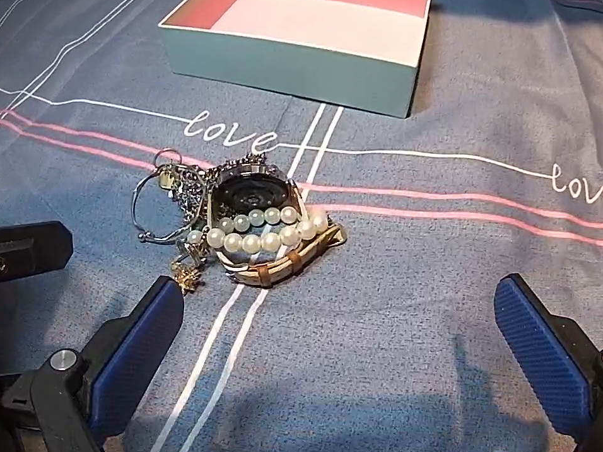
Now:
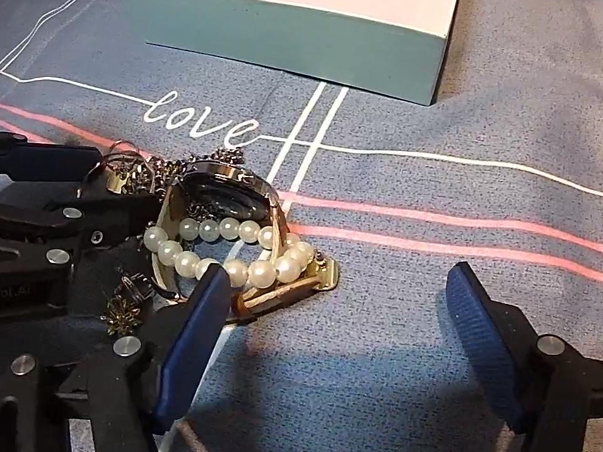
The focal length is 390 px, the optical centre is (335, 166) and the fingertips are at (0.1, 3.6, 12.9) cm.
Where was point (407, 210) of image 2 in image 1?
[394, 190]
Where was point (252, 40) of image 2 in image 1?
[265, 71]
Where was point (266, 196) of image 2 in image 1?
[289, 183]
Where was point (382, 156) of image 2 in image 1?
[373, 155]
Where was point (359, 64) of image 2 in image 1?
[351, 89]
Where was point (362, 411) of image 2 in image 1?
[376, 324]
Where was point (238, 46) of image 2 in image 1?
[254, 76]
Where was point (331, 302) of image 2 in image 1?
[345, 255]
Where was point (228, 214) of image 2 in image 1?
[260, 204]
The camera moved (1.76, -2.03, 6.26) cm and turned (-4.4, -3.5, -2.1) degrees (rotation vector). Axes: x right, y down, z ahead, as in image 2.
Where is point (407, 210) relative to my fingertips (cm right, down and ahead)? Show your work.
In image 1: (394, 190)
Lens distortion: small
Corrected for the turn = (394, 190) rotated by (4.4, 3.5, 2.1) degrees = (418, 163)
Shift in y = 163 - 210 = -47 px
Pixels from centre = 163 - 166 = -3 px
Depth = (focal length * move down - pixels from centre * move ahead) / shift = (390 * (-2.03) - (-3) * 6.26) / (-47) = (-791.7 - (-18.78)) / (-47) = -772.92 / (-47) = 16.4 cm
Right of the camera = (x - centre x) * depth / focal length = (407 - 335) * 16.4 / 390 = 3.0 cm
Down from the camera = (y - centre y) * depth / focal length = (210 - 166) * 16.4 / 390 = 1.9 cm
From the fingertips = (right, down, depth) - fingertips = (3.0, 1.9, 16.4) - (0.1, 3.6, 12.9) = (2.9, -1.7, 3.5) cm
Is that point where the fingertips would close? no
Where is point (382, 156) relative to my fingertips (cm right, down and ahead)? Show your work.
In image 1: (373, 155)
Lens distortion: small
Corrected for the turn = (373, 155) rotated by (4.4, 3.5, 2.1) degrees = (398, 127)
Shift in y = 127 - 156 = -29 px
Pixels from centre = 127 - 166 = -39 px
Depth = (focal length * move down - pixels from centre * move ahead) / shift = (390 * (-2.03) - (-39) * 6.26) / (-29) = (-791.7 - (-244.14)) / (-29) = -547.56 / (-29) = 18.9 cm
Right of the camera = (x - centre x) * depth / focal length = (382 - 335) * 18.9 / 390 = 2.3 cm
Down from the camera = (y - centre y) * depth / focal length = (156 - 166) * 18.9 / 390 = -0.5 cm
From the fingertips = (right, down, depth) - fingertips = (2.3, -0.5, 18.9) - (0.1, 3.6, 12.9) = (2.2, -4.1, 6.0) cm
Is that point where the fingertips would close? no
